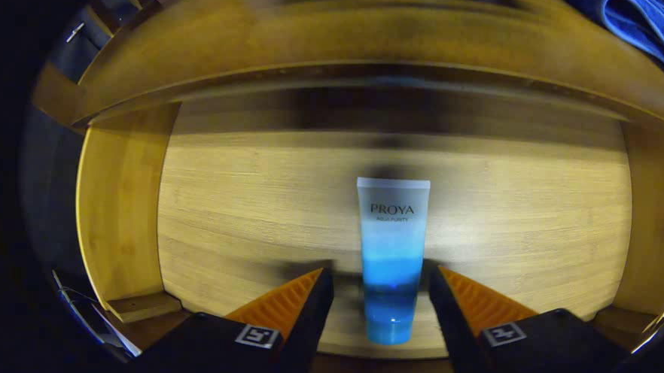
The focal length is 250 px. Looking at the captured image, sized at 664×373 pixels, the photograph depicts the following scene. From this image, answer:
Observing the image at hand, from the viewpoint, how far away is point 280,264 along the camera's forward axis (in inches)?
6.63

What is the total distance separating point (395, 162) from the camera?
0.500 ft

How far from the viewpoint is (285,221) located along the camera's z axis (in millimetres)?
172

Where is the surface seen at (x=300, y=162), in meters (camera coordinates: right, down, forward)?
(-0.023, -0.019, 0.171)

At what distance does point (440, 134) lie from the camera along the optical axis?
0.146 meters

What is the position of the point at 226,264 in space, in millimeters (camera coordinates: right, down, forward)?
(-89, 72, 180)

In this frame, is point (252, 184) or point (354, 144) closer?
point (354, 144)

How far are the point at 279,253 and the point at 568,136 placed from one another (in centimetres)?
24.3

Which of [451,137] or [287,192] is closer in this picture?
[451,137]

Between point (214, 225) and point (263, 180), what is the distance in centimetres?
6.3

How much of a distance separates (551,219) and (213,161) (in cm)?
26.9

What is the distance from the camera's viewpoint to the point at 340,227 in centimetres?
16.0

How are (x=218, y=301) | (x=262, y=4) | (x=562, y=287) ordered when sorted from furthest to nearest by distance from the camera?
1. (x=218, y=301)
2. (x=562, y=287)
3. (x=262, y=4)

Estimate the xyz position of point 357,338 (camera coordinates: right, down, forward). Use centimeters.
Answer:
(1.2, 13.2, 15.3)

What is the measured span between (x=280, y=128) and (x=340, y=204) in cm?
7.8

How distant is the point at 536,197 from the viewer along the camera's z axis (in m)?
0.127

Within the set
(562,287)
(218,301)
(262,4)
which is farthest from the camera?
(218,301)

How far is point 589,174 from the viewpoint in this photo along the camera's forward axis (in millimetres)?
114

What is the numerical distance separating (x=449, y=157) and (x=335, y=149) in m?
0.076

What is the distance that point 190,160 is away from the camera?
0.200 meters

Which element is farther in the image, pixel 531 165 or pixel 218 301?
pixel 218 301

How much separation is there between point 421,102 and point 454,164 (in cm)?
5.3

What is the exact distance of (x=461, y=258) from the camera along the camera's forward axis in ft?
0.448
